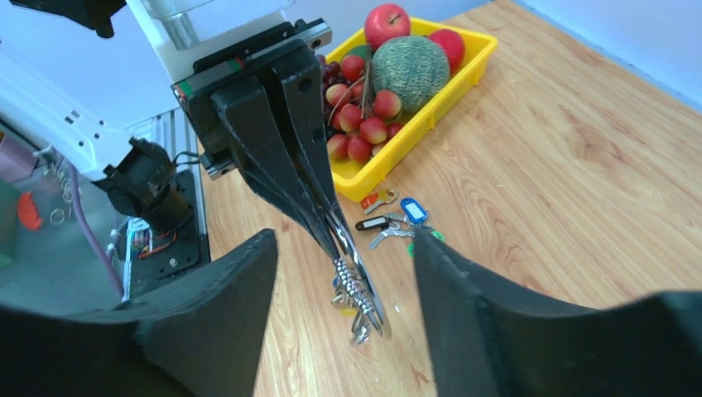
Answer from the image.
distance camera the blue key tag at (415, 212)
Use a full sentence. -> The blue key tag at (415, 212) has a depth from the camera of 0.473 metres.
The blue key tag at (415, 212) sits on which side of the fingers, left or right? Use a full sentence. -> Aligning the TCP with the blue key tag at (415, 212) requires a shift to the right.
